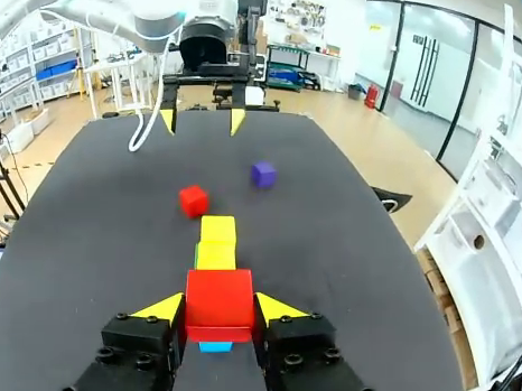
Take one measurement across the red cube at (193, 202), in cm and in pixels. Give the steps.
Actual size ≈ 4.5 cm
Opposite edges: (193, 186), (193, 217)
Size in pixels = 217 - 186 = 31 px
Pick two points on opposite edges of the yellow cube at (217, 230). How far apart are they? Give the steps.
Actual size ≈ 3.0 cm
Opposite edges: (200, 229), (234, 231)
Size in pixels = √((234 - 200)² + (231 - 229)²) = 34 px
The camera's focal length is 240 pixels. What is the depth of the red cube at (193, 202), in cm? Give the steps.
Depth = focal length · actual size / size in pixels = 240 · 4.5 / 31 = 34.8 cm
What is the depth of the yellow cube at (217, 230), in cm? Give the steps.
Depth = focal length · actual size / size in pixels = 240 · 3.0 / 34 = 21.2 cm
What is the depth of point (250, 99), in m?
2.240
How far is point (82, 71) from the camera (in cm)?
303.2
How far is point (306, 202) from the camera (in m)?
0.377
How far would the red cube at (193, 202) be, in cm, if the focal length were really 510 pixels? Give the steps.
Depth = focal length · actual size / size in pixels = 510 · 4.5 / 31 = 74.0 cm
